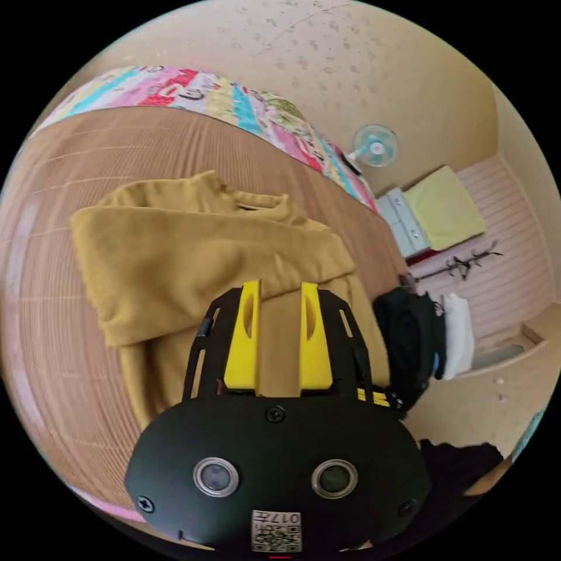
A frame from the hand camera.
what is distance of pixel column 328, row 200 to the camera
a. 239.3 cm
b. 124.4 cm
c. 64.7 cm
c.
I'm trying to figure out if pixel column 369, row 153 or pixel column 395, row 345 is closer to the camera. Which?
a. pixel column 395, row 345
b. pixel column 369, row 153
a.
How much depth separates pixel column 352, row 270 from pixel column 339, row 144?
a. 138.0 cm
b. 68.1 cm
b.
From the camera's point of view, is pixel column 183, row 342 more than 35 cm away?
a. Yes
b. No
b.
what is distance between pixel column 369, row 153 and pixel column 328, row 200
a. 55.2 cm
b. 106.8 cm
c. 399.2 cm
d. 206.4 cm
b.
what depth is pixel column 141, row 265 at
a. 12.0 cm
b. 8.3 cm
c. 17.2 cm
c.
